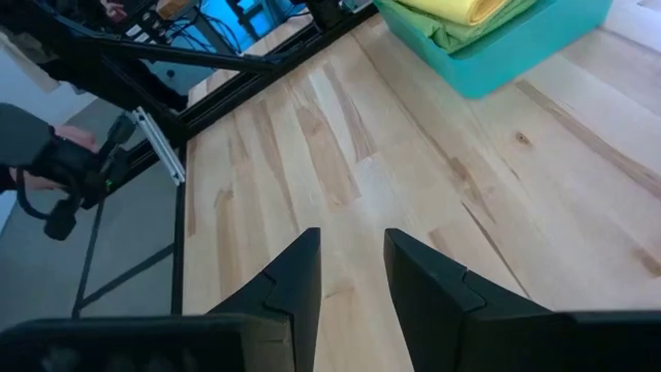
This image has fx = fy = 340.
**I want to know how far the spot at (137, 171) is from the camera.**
Estimated at 68.1 centimetres.

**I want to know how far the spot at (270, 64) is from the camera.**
Estimated at 59.6 centimetres.

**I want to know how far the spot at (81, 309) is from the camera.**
Estimated at 193.6 centimetres.

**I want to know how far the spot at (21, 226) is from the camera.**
Estimated at 303.4 centimetres.

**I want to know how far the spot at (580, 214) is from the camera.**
Estimated at 27.5 centimetres.

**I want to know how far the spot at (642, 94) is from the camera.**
Estimated at 30.1 centimetres.

